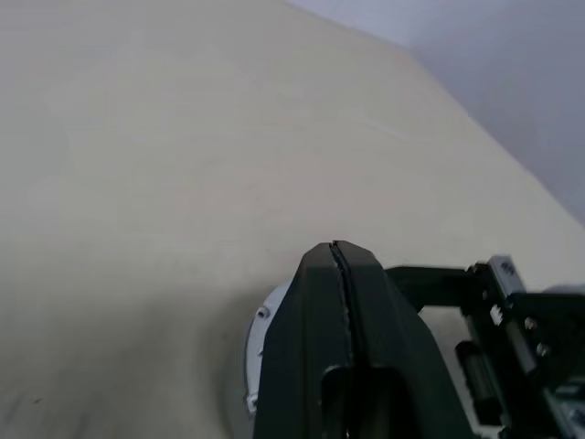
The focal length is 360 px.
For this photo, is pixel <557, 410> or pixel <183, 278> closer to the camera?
pixel <557, 410>
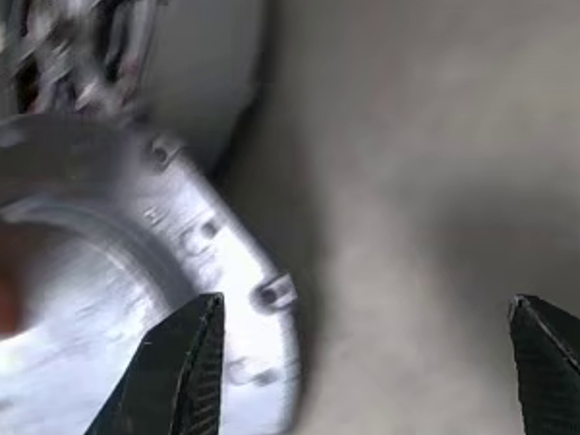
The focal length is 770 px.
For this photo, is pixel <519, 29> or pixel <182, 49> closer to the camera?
pixel <519, 29>
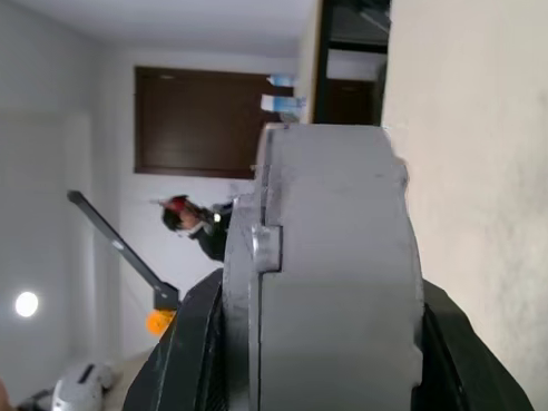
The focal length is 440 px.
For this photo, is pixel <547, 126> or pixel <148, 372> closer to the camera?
pixel <148, 372>
